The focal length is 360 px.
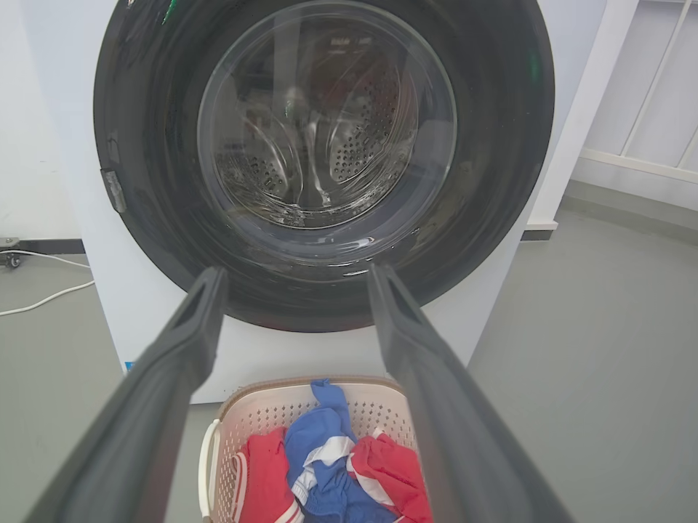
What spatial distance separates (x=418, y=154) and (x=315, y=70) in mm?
175

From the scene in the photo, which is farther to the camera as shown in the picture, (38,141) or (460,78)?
(38,141)

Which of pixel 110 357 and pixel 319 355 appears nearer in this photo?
pixel 319 355

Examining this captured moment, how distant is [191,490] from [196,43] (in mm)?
605

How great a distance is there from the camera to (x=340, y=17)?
0.354m

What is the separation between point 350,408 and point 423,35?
0.525 meters

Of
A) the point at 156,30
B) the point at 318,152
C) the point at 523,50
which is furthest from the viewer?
the point at 318,152

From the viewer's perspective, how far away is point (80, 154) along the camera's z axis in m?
0.359

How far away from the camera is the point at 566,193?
167.8 cm

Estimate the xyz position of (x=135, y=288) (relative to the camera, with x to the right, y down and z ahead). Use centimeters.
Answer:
(-29.6, 3.8, 46.7)

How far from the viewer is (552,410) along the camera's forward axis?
0.746 metres

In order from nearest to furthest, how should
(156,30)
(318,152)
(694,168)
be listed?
(156,30), (318,152), (694,168)

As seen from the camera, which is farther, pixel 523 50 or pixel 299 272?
pixel 299 272

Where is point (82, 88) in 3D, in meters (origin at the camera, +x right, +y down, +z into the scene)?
(-0.273, -0.178, 0.328)

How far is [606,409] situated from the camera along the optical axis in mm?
761

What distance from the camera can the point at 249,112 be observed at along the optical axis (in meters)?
0.405

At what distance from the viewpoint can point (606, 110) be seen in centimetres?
154.7

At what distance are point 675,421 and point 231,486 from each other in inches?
34.01

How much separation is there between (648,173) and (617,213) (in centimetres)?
18.6

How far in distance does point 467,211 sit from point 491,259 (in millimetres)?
137

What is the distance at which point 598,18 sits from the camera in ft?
1.314

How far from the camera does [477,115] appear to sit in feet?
1.339

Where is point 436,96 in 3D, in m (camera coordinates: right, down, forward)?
(0.100, -0.192, 0.415)
